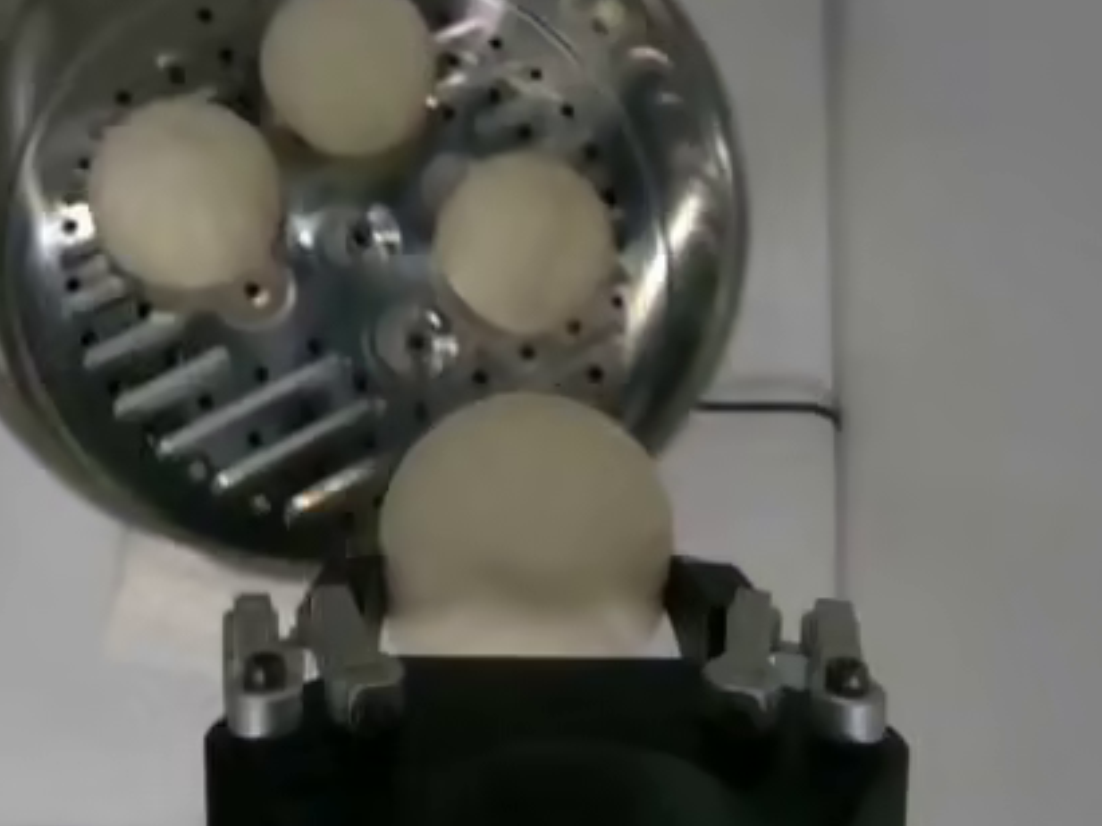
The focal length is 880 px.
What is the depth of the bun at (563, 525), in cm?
22.7
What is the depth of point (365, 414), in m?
0.37
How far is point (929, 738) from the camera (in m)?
0.46
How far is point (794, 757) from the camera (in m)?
0.14
